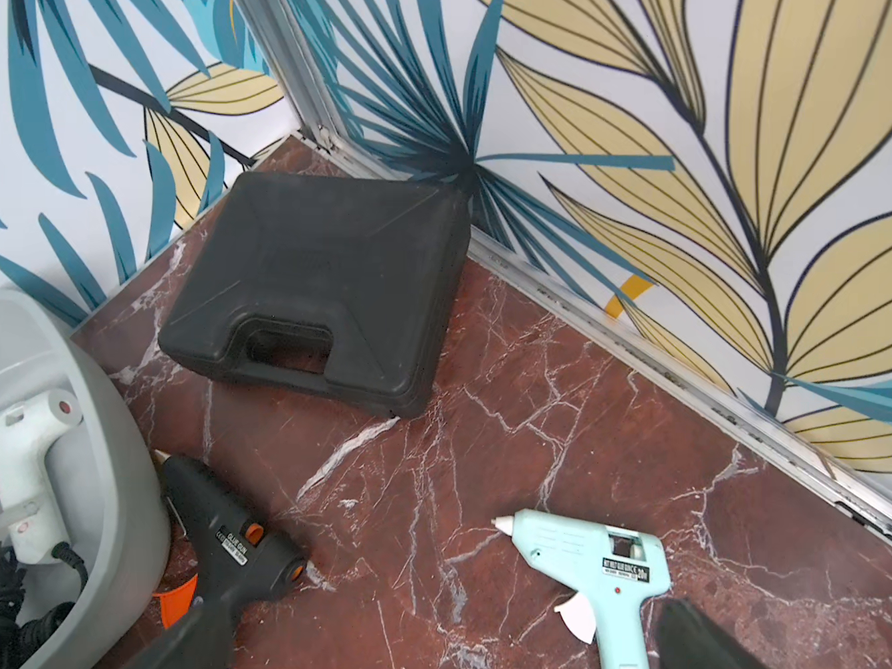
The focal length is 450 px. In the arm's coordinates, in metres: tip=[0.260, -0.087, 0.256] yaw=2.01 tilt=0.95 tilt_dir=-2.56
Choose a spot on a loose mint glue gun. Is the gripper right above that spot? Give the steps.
Loose mint glue gun: at (600, 584)
Spot straight below the gripper: (513, 617)
Error right in the image ≈ 0.057 m
Error up in the image ≈ 0.018 m
Image right, in the arm's axes = (cos(yaw), sin(yaw)) = (cos(2.01), sin(2.01)) = (-0.425, 0.905)
Image up, in the arm's axes = (-sin(yaw), cos(yaw)) = (-0.905, -0.425)
Move = error right · image right + error up · image up = 0.057 · (-0.425, 0.905) + 0.018 · (-0.905, -0.425) = (-0.041, 0.044) m
New position = tip + move = (0.260, -0.087) + (-0.041, 0.044) = (0.219, -0.043) m
Distance to move = √((-0.041)² + 0.044²) = 0.060 m
Lined up (within 0.02 m)? 0.060 ≥ 0.02, so no
